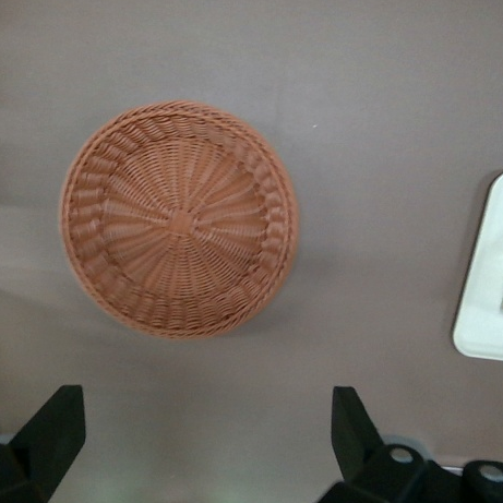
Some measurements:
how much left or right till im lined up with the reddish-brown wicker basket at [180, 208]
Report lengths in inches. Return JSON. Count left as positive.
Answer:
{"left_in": 2.6}
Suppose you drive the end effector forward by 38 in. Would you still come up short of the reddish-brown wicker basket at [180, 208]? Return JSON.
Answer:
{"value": false}
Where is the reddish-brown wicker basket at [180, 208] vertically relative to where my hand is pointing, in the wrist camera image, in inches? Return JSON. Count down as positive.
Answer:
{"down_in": -2.0}
